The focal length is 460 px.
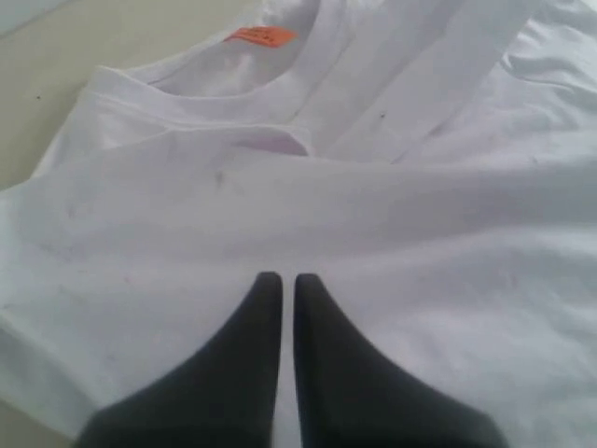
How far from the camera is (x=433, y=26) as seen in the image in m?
0.303

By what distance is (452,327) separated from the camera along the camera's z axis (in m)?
0.240

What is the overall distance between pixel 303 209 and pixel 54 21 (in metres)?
0.196

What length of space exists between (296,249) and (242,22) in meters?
0.149

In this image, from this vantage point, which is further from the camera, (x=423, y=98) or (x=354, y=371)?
(x=423, y=98)

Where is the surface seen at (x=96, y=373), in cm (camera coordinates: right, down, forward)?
(-8.6, 7.3, 19.9)

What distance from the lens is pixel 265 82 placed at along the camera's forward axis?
27.9 cm

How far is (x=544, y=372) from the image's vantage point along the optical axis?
23.8 centimetres

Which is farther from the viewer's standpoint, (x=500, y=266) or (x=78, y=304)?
(x=500, y=266)

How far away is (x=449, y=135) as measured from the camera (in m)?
0.287

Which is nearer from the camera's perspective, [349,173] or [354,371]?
[354,371]

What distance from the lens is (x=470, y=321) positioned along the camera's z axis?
0.243 meters

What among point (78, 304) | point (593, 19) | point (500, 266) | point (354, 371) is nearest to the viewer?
point (354, 371)

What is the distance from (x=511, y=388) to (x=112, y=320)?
0.197m

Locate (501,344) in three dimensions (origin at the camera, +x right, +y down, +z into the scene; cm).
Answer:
(10.6, 7.4, 24.1)

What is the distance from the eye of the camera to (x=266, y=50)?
0.286 meters

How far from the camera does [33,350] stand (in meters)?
0.203

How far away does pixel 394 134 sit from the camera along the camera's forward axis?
28.1 centimetres

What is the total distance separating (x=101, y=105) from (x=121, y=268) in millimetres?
92

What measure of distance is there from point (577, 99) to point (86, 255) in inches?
12.27

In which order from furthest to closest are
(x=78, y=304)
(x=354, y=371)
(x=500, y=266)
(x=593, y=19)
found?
(x=593, y=19)
(x=500, y=266)
(x=78, y=304)
(x=354, y=371)

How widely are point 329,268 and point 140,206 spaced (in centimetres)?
10.4

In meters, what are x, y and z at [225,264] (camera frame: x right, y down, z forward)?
(-0.035, 0.030, 0.228)
